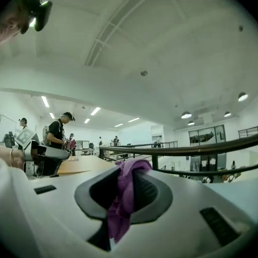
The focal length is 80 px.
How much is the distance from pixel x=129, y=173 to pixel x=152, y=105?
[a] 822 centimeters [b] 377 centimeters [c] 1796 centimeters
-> b
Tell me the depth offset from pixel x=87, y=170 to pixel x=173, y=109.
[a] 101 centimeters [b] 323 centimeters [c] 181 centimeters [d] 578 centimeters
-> b
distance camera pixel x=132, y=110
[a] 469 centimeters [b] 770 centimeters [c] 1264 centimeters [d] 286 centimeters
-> d
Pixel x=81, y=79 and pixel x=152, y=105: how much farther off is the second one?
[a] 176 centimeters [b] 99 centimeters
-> a
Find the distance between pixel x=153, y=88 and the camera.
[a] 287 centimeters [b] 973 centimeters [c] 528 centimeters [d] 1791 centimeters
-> a
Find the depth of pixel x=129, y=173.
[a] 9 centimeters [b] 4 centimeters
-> a
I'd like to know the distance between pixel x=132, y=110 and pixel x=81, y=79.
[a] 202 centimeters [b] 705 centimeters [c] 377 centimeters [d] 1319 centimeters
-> a
